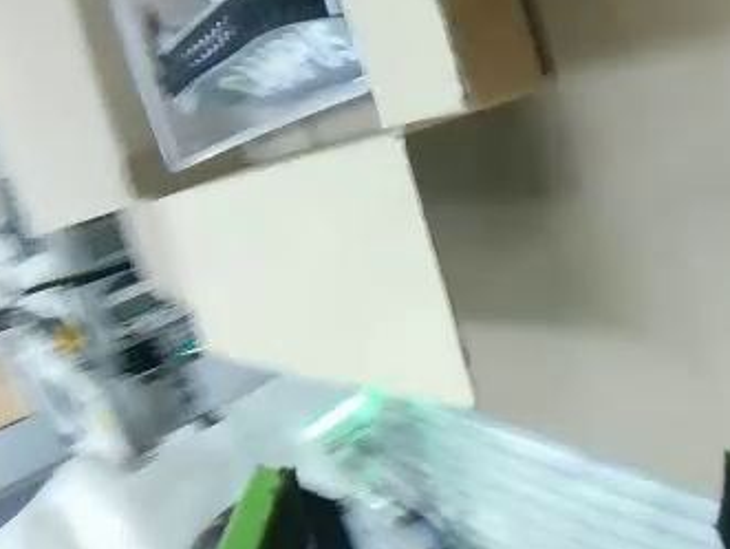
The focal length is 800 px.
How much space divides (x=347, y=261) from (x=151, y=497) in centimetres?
56.1

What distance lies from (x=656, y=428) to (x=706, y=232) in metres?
0.130

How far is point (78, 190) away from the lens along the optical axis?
2.168 ft

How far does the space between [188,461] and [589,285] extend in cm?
60.6

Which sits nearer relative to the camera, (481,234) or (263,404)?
(481,234)

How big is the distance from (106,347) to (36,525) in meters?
1.483

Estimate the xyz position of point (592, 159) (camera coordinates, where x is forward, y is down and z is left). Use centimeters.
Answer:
(37.6, -5.6, -11.1)

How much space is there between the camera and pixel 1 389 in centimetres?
288.6

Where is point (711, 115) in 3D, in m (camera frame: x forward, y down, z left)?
(0.313, -0.068, -0.147)

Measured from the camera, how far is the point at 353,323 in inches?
16.38

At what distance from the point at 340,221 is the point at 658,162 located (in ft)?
0.506

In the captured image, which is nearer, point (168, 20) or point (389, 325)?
point (389, 325)

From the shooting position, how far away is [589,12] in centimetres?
34.2

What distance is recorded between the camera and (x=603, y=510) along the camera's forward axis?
0.705 meters

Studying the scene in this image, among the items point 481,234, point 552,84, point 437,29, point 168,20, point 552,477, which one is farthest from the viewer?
point 552,477

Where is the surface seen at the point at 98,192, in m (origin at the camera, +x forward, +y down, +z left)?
(0.645, -0.067, 0.226)

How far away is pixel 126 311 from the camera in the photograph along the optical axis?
2.405 meters

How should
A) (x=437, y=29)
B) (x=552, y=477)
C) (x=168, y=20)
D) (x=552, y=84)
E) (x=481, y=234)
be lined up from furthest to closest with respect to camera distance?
(x=552, y=477)
(x=168, y=20)
(x=481, y=234)
(x=552, y=84)
(x=437, y=29)

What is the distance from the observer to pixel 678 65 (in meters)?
0.316

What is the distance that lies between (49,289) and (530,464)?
5.784ft

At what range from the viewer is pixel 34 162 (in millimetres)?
681

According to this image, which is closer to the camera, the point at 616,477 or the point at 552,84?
the point at 552,84

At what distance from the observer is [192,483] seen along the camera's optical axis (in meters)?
0.867
